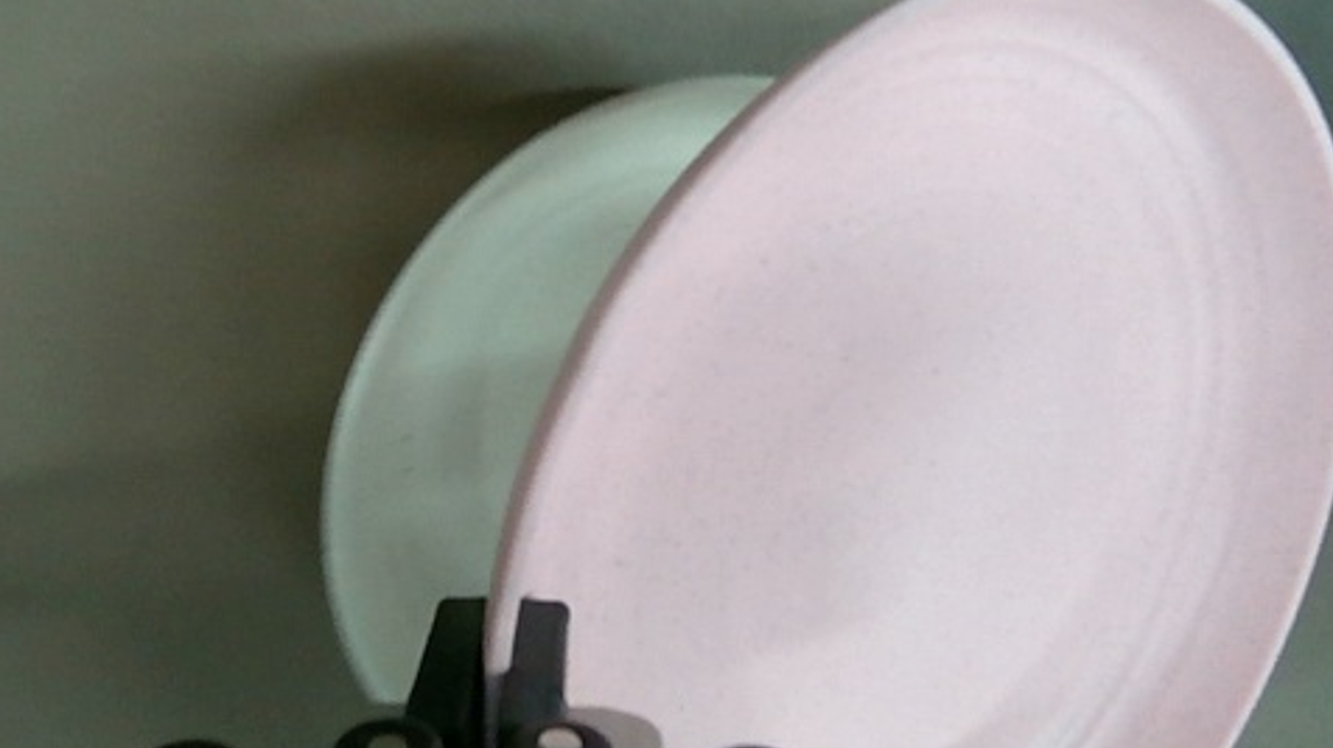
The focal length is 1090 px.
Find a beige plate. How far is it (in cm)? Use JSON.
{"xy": [460, 402], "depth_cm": 25.3}
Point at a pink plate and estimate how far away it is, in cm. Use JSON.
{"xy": [975, 427], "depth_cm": 19.0}
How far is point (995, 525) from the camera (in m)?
0.200
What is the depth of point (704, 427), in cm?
16.4
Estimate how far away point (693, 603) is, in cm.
17.4
